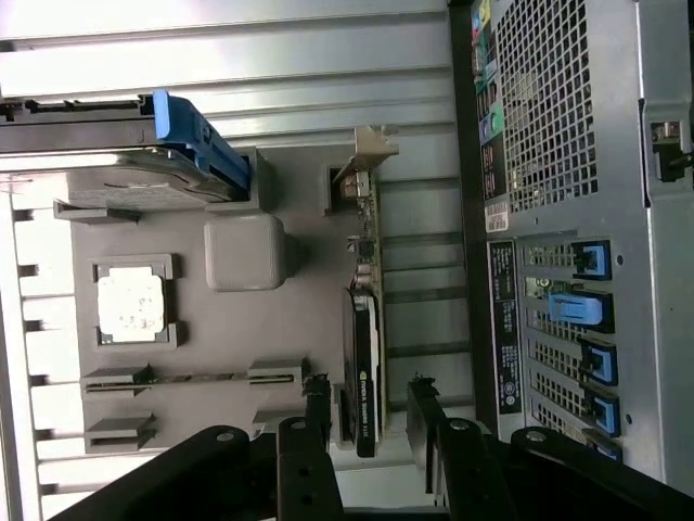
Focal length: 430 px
viewer distance to the gpu located at (364, 369) (cm) = 22.8
depth reading for the surface at (525, 388) (cm) = 29.2
the surface at (432, 333) z-depth (cm) = 30.9
the surface at (26, 130) depth from viewpoint (cm) = 15.0
the surface at (564, 24) or the surface at (625, 322) farther away = surface at (564, 24)
nearest pick (the surface at (223, 422), the surface at (318, 434)) = surface at (318, 434)
the surface at (564, 24) to the surface at (318, 434) dist (cm) = 19.0
